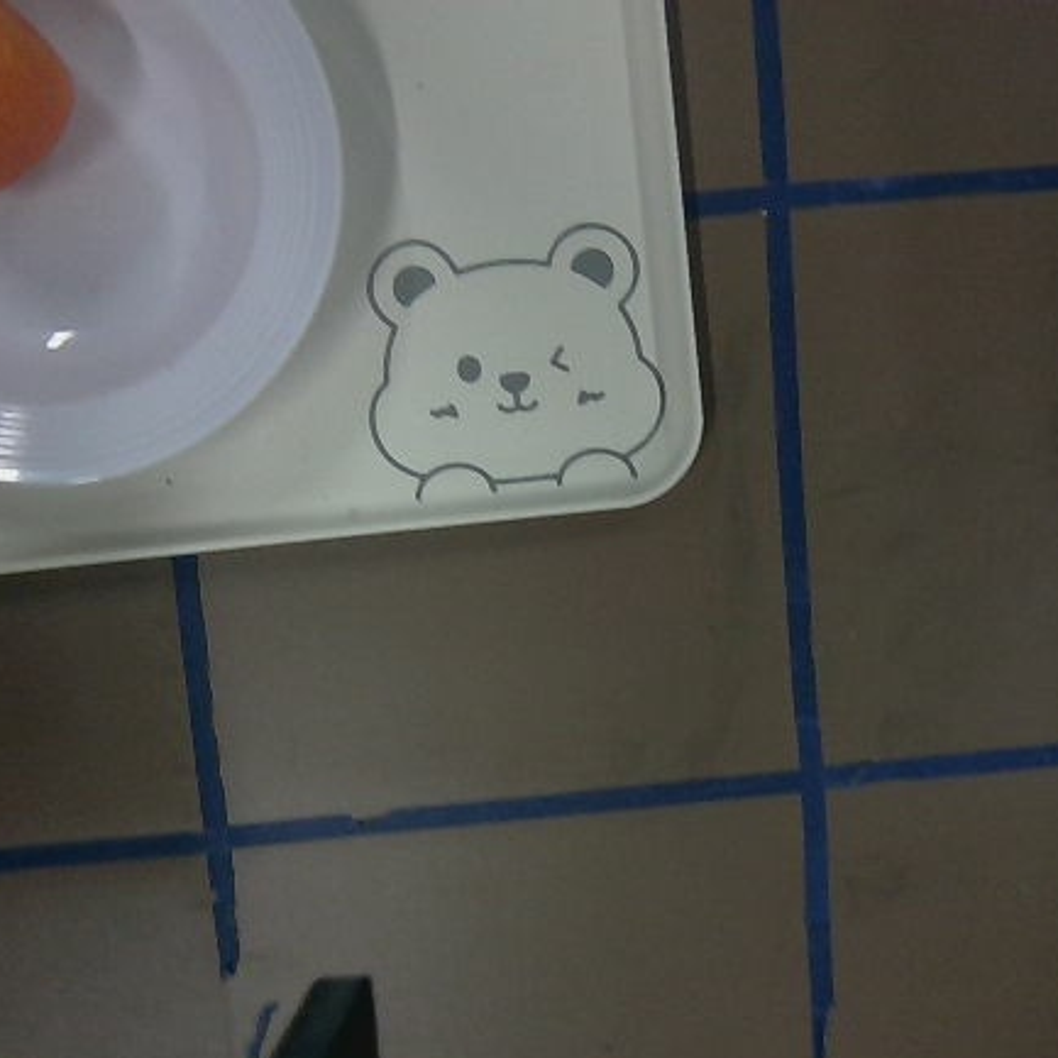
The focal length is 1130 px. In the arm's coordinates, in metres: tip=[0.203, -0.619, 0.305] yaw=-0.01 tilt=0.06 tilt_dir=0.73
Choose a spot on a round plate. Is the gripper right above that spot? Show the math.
Round plate: at (69, 328)
Where the gripper would land: (628, 691)
Error right in the picture ~ -0.212 m
Error up in the picture ~ 0.148 m
Picture right, in the arm's axes = (cos(yaw), sin(yaw)) = (cos(-0.01), sin(-0.01)) = (1.000, -0.010)
Picture up, in the arm's axes = (-sin(yaw), cos(yaw)) = (0.010, 1.000)
Move = error right * picture right + error up * picture up = -0.212 * (1.000, -0.010) + 0.148 * (0.010, 1.000) = (-0.211, 0.150) m
Target = tip + move = (0.203, -0.619) + (-0.211, 0.150) = (-0.008, -0.469) m
Distance to move = sqrt((-0.211)**2 + 0.150**2) = 0.259 m
Lined up (within 0.02 m)? 0.259 >= 0.02, so no
